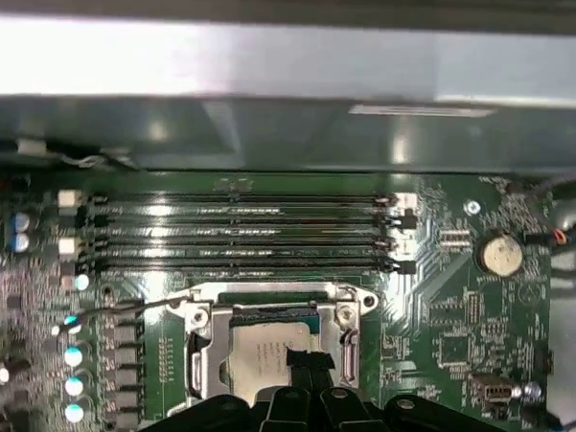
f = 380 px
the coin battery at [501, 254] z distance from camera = 188 mm.
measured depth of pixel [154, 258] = 180 mm.
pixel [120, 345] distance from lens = 178 mm.
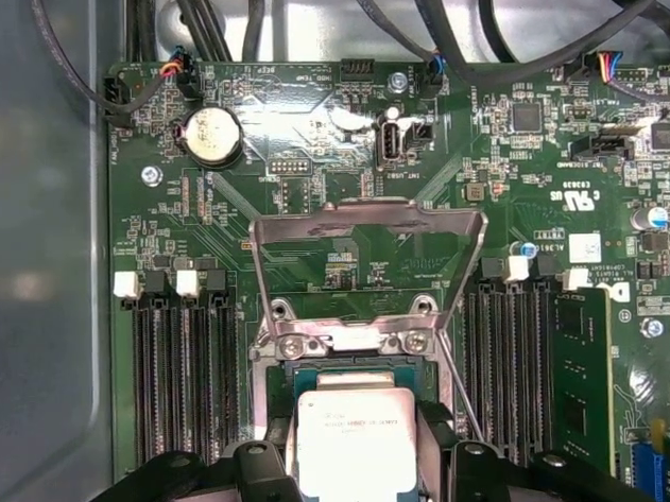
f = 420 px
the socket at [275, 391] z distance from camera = 157 mm.
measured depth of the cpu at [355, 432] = 139 mm.
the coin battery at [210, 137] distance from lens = 155 mm.
